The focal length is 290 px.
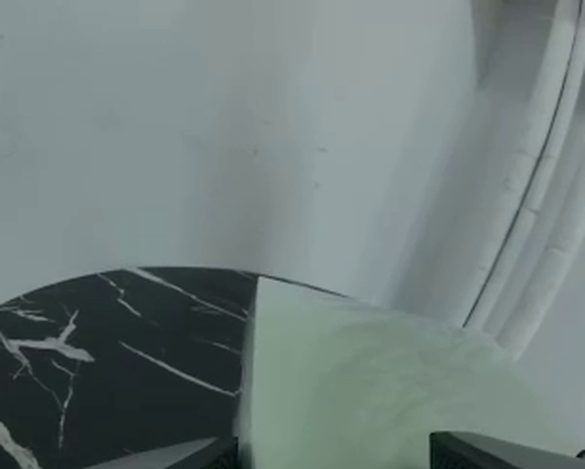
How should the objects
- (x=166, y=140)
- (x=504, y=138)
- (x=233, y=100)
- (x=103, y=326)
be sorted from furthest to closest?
1. (x=504, y=138)
2. (x=233, y=100)
3. (x=166, y=140)
4. (x=103, y=326)

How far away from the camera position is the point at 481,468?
0.150 feet

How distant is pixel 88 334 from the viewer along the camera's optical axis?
0.808ft

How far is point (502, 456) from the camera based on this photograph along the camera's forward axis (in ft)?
0.15

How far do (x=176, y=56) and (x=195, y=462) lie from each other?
0.48m

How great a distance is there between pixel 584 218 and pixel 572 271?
9.87 inches

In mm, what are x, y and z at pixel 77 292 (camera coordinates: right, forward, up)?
(-266, 312, -59)

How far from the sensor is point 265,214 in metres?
0.57

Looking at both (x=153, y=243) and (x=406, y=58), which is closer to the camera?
(x=153, y=243)

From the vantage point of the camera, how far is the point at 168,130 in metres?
0.42

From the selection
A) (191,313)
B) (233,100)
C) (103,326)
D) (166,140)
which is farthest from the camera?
(233,100)

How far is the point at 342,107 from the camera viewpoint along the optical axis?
605mm

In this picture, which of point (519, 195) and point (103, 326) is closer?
point (103, 326)

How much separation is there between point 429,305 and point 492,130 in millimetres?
672

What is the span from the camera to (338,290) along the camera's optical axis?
79.7 centimetres

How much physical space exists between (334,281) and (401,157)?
399mm

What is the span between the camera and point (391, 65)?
2.130ft

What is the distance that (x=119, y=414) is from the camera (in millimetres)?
168

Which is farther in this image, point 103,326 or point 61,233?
point 61,233

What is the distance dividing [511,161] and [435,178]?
0.941ft

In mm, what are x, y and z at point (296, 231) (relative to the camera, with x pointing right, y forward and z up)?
(8, 636, 7)

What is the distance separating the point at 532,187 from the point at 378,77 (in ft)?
1.59

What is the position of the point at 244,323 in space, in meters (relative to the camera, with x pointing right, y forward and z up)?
(-0.065, 0.366, -0.115)
